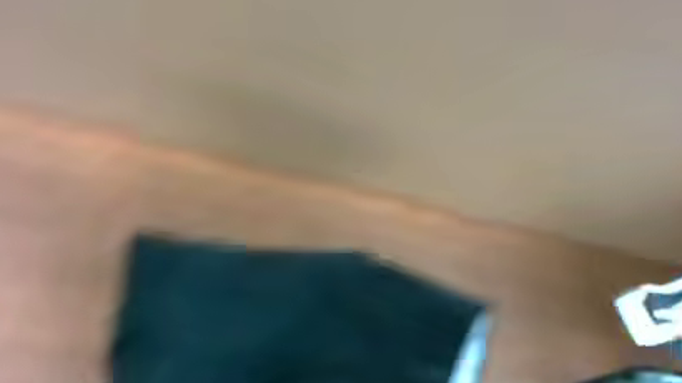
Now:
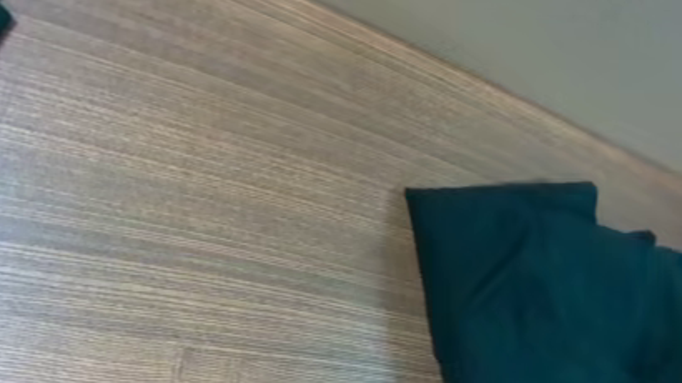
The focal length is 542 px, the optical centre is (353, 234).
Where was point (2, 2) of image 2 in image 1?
out of view
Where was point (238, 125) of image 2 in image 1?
[29, 272]
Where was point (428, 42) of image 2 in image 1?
[225, 155]
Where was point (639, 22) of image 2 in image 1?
[399, 110]
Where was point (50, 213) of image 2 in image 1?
out of view
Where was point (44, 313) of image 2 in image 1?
out of view
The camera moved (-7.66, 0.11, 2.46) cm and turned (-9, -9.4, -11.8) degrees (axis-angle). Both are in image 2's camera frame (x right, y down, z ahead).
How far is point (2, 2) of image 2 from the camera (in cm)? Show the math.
In image 1: out of view, so can't triangulate
Depth ≈ 32.4 cm
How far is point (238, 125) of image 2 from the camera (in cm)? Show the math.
In image 1: (29, 272)
Lens distortion: small
Corrected for the turn = (29, 272) rotated by (9, 9.4, 11.8) degrees = (144, 134)
Parallax in x = 144 - 238 = -94 px
Pixels from centre = 144 - 353 = -209 px
Depth = (focal length × move right - pixels from centre × move ahead) / parallax = (542 × (-7.66) - (-209) × 2.46) / (-94) = (-4151.72 - (-514.14)) / (-94) = -3637.58 / (-94) = 38.7 cm
